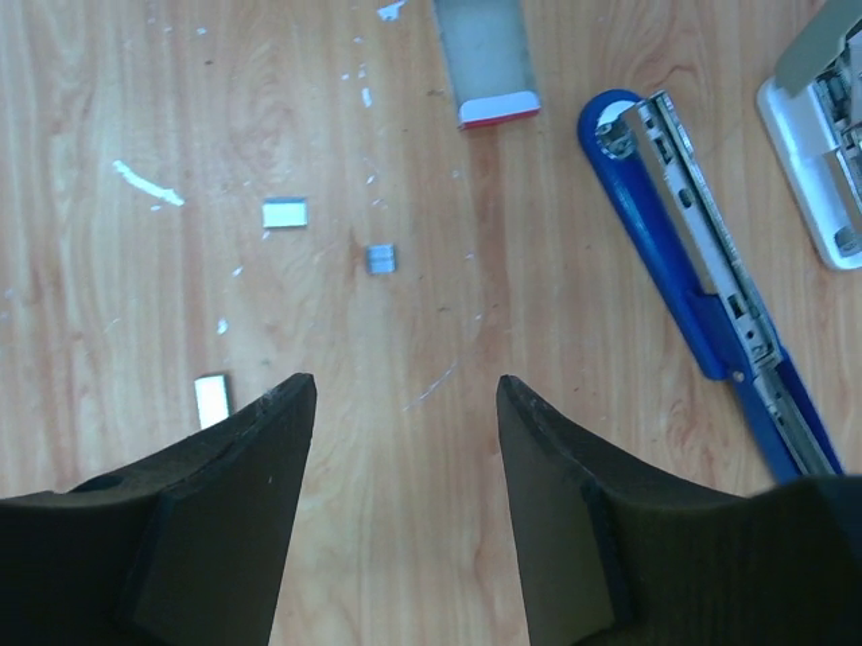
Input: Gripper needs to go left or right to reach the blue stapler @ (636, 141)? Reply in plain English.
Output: Right, as far as I can tell.
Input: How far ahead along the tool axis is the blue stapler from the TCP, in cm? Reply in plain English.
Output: Something like 13.2 centimeters.
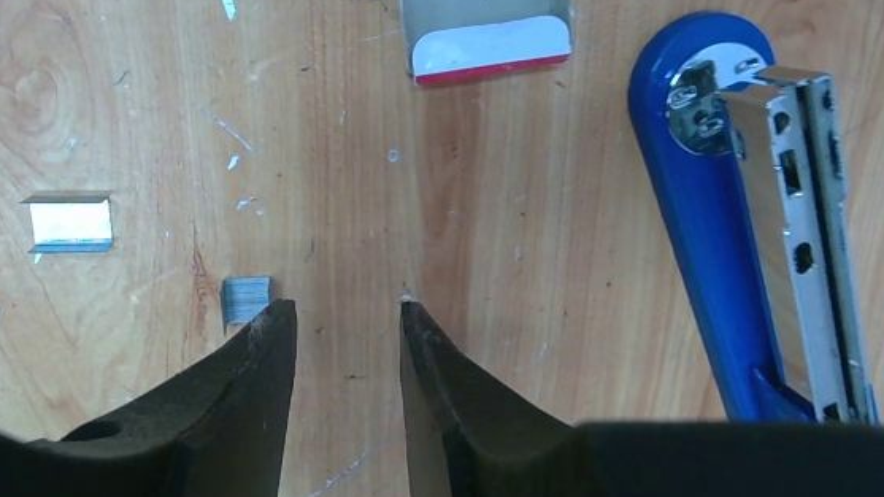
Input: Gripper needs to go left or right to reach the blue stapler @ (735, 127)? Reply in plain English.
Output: Right, as far as I can tell.
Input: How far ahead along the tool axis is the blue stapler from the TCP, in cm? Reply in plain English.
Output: Something like 2.9 centimeters.
